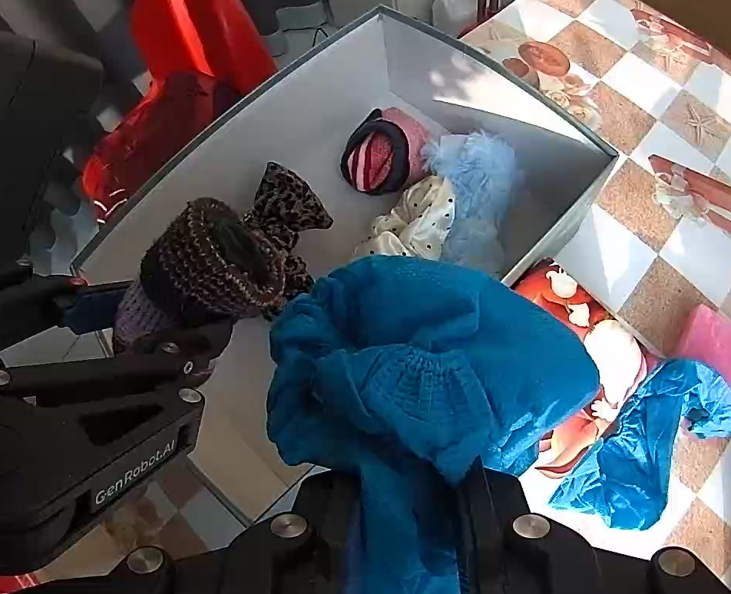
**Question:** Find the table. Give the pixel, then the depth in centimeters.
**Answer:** [699, 249], 30.4 centimeters

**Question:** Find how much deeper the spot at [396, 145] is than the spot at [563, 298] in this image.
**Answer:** Around 7.5 centimeters.

